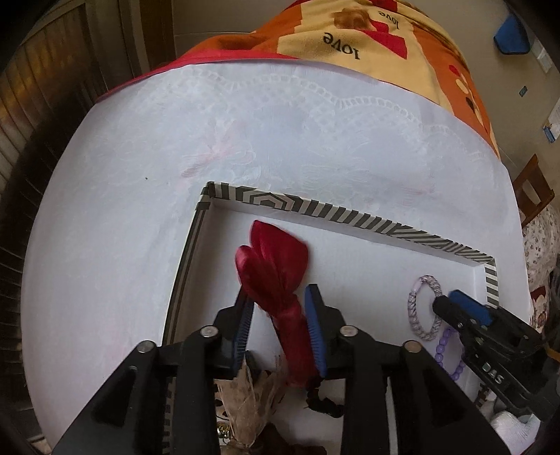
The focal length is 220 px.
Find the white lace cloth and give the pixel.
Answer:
[315, 133]

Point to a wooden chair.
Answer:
(533, 193)

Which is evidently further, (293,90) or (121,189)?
(293,90)

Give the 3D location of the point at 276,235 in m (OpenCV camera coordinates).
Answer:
(-0.002, 0.005, 0.145)

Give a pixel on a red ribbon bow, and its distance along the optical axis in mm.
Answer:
[277, 270], 134 mm

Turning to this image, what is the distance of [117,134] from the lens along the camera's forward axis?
6.44 inches

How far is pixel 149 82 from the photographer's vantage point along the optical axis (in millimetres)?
166

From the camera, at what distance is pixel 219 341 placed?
0.243 ft

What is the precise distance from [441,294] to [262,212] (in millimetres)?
195

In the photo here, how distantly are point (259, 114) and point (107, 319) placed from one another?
217mm

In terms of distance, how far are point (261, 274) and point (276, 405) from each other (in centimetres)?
9.5

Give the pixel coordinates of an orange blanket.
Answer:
(350, 38)

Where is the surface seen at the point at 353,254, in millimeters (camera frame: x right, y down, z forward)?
(61, 22, 170)

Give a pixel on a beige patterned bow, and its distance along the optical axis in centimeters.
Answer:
[245,396], 9.9 centimeters

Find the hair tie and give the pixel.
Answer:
[420,308]

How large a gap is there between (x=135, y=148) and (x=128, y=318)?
153 mm

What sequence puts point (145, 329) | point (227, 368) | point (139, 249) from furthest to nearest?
point (139, 249) > point (145, 329) > point (227, 368)

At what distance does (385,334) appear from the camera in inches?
5.85

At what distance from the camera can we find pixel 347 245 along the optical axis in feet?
0.565

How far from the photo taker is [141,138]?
16.6cm

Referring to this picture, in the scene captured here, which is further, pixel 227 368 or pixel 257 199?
pixel 257 199

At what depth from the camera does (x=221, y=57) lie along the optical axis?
16.8 cm

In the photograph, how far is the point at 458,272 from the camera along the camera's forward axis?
0.186m
